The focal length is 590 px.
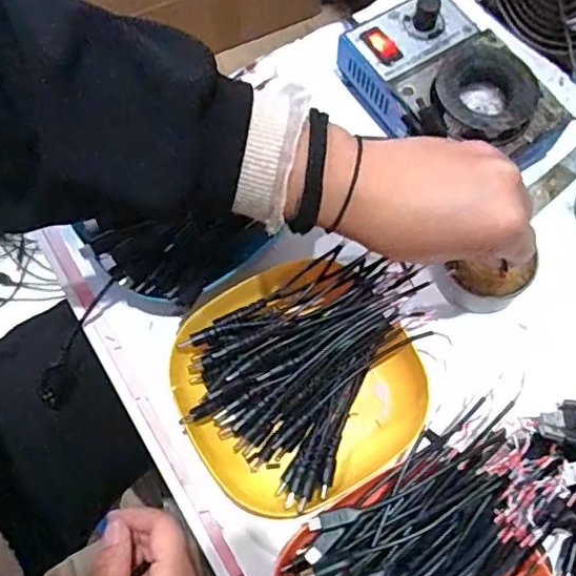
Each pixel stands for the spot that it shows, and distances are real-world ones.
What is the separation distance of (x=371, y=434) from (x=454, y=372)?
0.235ft

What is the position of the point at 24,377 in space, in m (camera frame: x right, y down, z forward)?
(-0.206, 0.071, 0.470)

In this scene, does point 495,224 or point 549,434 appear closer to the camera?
point 495,224

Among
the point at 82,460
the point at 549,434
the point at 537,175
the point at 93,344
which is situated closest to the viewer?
the point at 549,434

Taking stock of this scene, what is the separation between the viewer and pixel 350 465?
0.352 m

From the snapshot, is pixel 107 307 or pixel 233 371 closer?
pixel 233 371

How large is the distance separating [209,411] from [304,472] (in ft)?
0.216

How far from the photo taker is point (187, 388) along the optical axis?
37.2cm

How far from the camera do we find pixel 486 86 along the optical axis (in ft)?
1.343

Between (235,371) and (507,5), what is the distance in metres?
0.363

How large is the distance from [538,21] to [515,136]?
13.1cm

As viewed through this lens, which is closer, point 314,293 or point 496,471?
point 496,471

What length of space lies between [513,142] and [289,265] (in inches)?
6.83

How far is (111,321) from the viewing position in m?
0.397

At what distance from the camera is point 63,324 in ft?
1.573

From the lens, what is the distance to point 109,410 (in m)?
0.486

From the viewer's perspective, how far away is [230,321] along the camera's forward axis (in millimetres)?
370

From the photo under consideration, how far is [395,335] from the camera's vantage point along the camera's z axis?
0.358 m

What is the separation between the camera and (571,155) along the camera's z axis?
17.38 inches

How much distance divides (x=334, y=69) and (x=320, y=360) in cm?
24.3

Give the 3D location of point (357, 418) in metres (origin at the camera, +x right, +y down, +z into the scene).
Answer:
(0.044, 0.082, 0.366)

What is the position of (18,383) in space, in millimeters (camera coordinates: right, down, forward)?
(-211, 75, 469)

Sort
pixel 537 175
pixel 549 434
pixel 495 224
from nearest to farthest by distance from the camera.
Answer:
pixel 495 224
pixel 549 434
pixel 537 175
